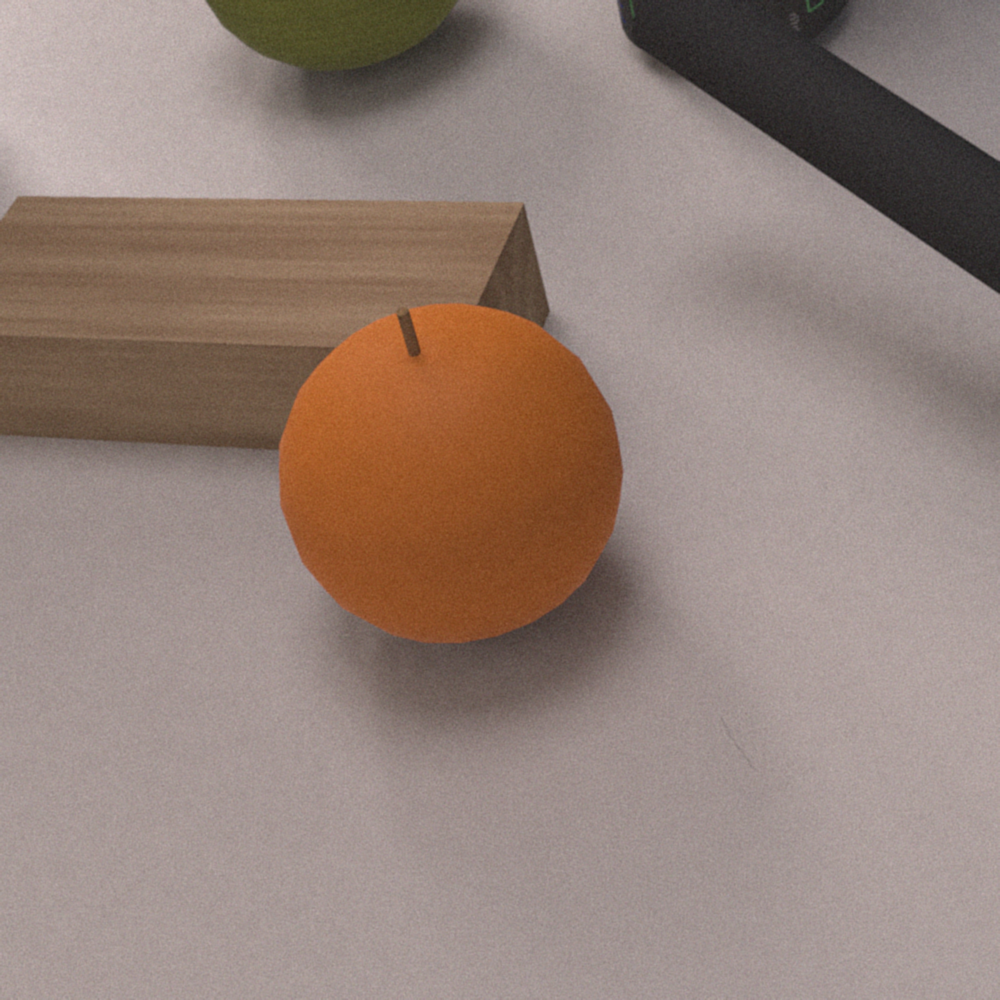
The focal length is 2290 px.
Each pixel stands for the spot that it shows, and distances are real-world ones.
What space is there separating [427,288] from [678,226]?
0.08 m

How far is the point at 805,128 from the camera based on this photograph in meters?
0.47

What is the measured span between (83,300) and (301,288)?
0.05 meters

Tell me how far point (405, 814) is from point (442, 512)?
6.0 cm

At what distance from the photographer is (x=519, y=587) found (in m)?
0.43

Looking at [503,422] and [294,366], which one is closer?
[503,422]

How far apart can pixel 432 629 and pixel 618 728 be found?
0.133 feet

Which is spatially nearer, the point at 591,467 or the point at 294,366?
the point at 591,467

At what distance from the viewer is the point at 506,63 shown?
625mm

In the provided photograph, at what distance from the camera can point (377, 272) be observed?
512 millimetres

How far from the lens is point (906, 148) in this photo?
1.497ft

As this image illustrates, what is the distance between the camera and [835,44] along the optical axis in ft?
1.96

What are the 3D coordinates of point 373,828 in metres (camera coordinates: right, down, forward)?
(-0.024, 0.063, 0.436)

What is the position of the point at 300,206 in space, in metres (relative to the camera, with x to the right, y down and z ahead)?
(-0.047, -0.069, 0.537)

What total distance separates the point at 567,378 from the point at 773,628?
65 mm

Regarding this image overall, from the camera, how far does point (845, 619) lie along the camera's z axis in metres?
0.45

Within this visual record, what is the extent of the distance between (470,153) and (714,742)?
21.7 centimetres

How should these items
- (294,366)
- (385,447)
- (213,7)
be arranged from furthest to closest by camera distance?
(213,7) → (294,366) → (385,447)

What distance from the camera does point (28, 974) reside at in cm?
42.7

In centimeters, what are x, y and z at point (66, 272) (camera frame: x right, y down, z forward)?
(-10.2, -5.3, 53.7)

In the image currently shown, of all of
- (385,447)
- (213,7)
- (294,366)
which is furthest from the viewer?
(213,7)

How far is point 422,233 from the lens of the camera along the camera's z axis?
519 millimetres

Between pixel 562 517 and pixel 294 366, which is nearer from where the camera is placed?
pixel 562 517
